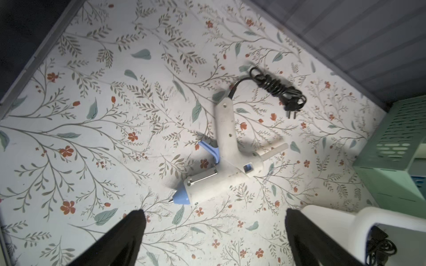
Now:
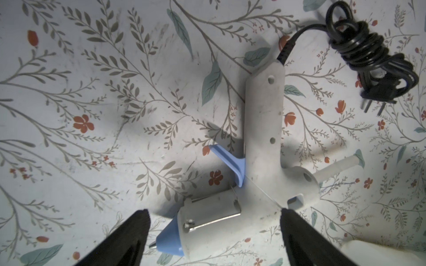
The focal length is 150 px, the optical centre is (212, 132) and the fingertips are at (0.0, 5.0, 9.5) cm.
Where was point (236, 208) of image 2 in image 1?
[215, 173]
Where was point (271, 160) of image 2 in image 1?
[231, 145]
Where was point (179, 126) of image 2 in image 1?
[181, 134]
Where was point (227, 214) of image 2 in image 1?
[210, 175]
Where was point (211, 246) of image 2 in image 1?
[203, 192]
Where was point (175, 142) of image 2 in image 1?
[179, 143]
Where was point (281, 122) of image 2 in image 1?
[235, 127]
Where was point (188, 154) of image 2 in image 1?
[187, 150]
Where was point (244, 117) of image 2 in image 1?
[216, 127]
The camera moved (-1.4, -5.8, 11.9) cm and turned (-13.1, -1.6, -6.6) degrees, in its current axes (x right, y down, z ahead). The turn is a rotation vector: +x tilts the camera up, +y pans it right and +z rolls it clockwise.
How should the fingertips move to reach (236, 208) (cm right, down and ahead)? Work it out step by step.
Match in image 1: (215, 173)
Lens distortion: small
Corrected for the turn = (215, 173) rotated by (13.1, 1.6, 6.6) degrees = (216, 138)
Disparity in y = 138 − 208 = -70 px
Pixels from centre = 138 − 132 = 6 px
Depth = (focal length × move down − pixels from centre × move ahead) ÷ disparity = (150 × (-5.8) − 6 × 11.9) ÷ (-70) = (-870 − 71.4) ÷ (-70) = -941.4 ÷ (-70) = 13.4 cm
Right of the camera ≈ 2.1 cm
Down from the camera ≈ 6.3 cm
Offset = (right, down, depth) − fingertips = (2.1, 6.3, 13.4) − (0.0, 5.0, 9.5) = (2.1, 1.3, 3.9) cm
Would closing now pinch that exact spot? no
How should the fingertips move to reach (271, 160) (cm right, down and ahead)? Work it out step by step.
Match in image 1: (231, 145)
Lens distortion: small
Corrected for the turn = (231, 145) rotated by (13.1, 1.6, 6.6) degrees = (236, 113)
Disparity in y = 113 − 160 = -47 px
Pixels from centre = 113 − 132 = -19 px
Depth = (focal length × move down − pixels from centre × move ahead) ÷ disparity = (150 × (-5.8) − (-19) × 11.9) ÷ (-47) = (-870 − (-226.1)) ÷ (-47) = -643.9 ÷ (-47) = 13.7 cm
Right of the camera ≈ 5.4 cm
Down from the camera ≈ 2.4 cm
Offset = (right, down, depth) − fingertips = (5.4, 2.4, 13.7) − (0.0, 5.0, 9.5) = (5.4, -2.6, 4.2) cm
Would closing now pinch that exact spot? no
